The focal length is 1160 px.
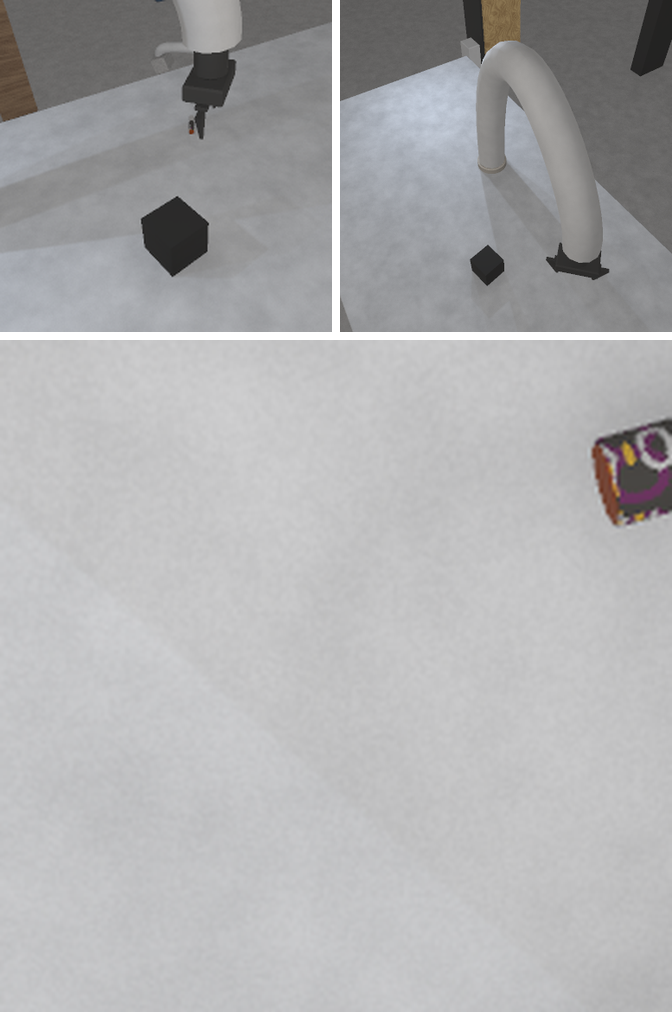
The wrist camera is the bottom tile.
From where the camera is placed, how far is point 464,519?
5.57 inches

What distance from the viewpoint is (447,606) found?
14.5cm

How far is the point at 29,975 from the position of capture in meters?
0.16

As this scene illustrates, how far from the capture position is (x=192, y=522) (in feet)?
0.46

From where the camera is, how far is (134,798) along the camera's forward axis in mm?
154

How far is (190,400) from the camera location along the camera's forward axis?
0.14 meters

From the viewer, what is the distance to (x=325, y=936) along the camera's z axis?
6.40 inches

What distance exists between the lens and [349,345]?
0.440 ft
